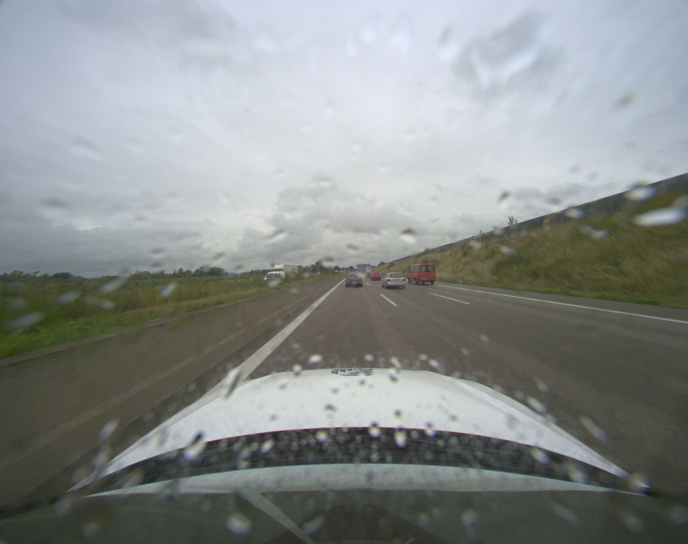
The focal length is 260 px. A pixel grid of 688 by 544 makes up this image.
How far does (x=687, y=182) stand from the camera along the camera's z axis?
19.2 metres

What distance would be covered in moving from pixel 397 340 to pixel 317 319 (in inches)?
127

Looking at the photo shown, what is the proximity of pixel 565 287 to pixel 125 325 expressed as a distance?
80.6ft

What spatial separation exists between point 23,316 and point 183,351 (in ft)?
6.71

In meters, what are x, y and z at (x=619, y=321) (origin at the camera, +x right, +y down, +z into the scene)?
(7.71, 1.43, 7.32)

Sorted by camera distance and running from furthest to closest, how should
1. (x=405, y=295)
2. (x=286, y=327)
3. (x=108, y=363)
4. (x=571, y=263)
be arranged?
(x=571, y=263) → (x=405, y=295) → (x=286, y=327) → (x=108, y=363)

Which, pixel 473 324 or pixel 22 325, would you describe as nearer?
pixel 22 325

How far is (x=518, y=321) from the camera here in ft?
24.9

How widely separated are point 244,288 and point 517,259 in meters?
28.7

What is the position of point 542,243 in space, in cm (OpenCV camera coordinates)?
(2184, -300, 2898)

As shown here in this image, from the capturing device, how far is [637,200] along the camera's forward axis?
74.3ft

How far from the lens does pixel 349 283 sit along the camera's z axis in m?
24.6

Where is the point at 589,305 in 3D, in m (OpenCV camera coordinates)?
(9.96, 1.42, 10.68)

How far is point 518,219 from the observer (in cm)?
4058

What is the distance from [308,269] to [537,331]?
2510cm

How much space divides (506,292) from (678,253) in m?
8.44

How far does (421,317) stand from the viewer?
8.40 meters

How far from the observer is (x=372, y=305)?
11847 millimetres

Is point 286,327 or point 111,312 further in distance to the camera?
point 286,327

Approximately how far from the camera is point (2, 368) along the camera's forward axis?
5.91 feet

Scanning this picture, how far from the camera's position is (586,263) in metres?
19.3

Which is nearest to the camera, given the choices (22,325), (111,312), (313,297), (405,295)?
(22,325)
